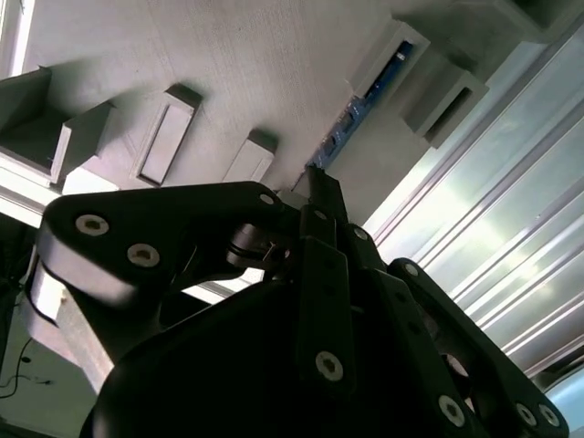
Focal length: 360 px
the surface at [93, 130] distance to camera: 0.190 meters.
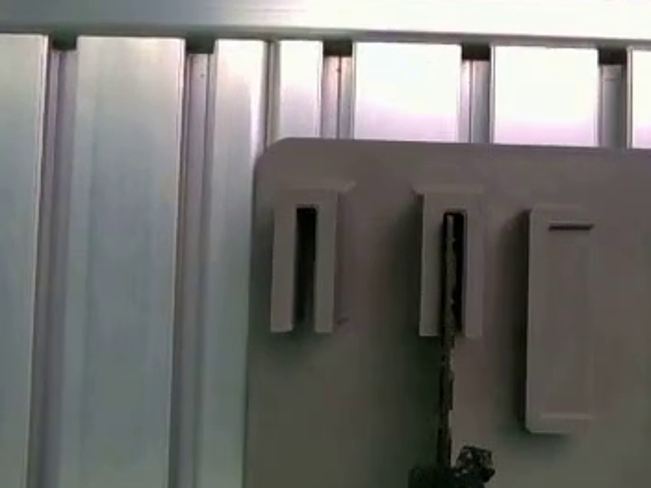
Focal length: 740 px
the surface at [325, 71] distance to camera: 0.211 meters.
